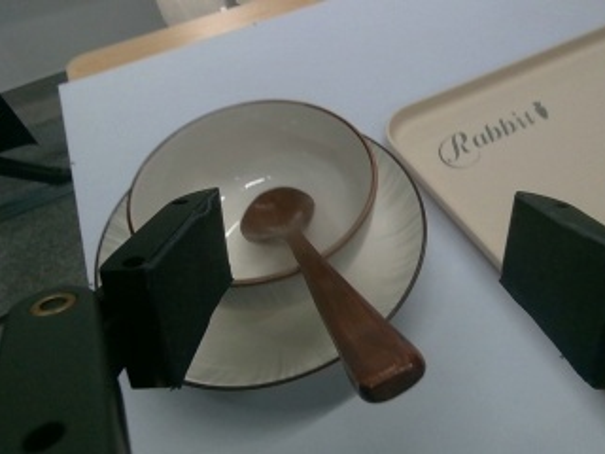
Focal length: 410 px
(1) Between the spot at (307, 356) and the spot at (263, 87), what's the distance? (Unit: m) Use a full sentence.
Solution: The spot at (307, 356) and the spot at (263, 87) are 0.257 m apart.
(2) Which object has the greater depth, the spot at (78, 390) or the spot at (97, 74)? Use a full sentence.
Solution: Ranking the spot at (78, 390) and the spot at (97, 74) by depth, the farther comes out as the spot at (97, 74).
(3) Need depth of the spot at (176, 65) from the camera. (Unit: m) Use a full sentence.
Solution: The camera is separated from the spot at (176, 65) by 0.410 m.
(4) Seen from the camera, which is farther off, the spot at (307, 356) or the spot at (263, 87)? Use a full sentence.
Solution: Depth comparison of the spot at (307, 356) and the spot at (263, 87): the farther is the spot at (263, 87).
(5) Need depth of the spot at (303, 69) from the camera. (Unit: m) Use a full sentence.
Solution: The spot at (303, 69) appears at a camera distance of 0.379 m.
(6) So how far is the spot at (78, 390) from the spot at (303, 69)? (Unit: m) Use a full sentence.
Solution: The distance from the spot at (78, 390) to the spot at (303, 69) is 0.365 m.
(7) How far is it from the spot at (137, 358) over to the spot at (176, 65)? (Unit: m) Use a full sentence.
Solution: From the spot at (137, 358) to the spot at (176, 65) it is 0.388 m.
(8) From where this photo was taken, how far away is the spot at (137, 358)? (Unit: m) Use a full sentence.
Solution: The spot at (137, 358) is at a depth of 0.080 m.
